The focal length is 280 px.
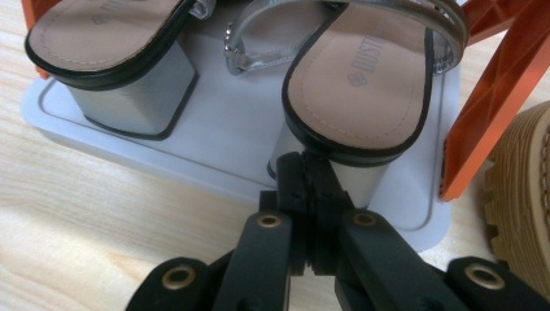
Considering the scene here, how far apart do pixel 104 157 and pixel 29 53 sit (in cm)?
6.1

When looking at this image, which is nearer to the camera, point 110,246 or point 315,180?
point 315,180

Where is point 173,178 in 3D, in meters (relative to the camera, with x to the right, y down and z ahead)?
(-0.054, 0.012, 0.149)

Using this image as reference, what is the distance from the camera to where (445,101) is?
16.5 centimetres

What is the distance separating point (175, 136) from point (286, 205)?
0.099m

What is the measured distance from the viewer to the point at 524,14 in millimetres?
120

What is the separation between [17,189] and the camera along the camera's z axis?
5.84 inches

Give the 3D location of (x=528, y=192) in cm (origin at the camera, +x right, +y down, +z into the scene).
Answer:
(10.9, 1.6, 12.0)

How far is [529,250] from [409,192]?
5.1 cm

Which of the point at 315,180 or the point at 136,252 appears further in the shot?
the point at 136,252

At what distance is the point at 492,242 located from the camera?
13.8cm

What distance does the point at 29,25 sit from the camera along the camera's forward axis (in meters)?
0.150

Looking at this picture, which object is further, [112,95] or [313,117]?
[112,95]

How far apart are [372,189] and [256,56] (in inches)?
4.05

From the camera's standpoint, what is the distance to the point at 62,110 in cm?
15.6

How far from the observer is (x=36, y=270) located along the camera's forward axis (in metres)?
0.133

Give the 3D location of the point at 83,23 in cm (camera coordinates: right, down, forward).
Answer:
(-7.9, -5.5, 11.6)

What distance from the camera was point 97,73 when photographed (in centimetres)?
10.9

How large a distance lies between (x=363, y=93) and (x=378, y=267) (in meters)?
0.053

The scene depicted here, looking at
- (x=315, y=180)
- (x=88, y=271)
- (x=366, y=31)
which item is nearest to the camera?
(x=315, y=180)

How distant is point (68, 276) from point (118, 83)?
0.311ft

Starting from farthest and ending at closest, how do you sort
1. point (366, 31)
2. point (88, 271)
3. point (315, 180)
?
1. point (88, 271)
2. point (366, 31)
3. point (315, 180)

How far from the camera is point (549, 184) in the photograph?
116 millimetres
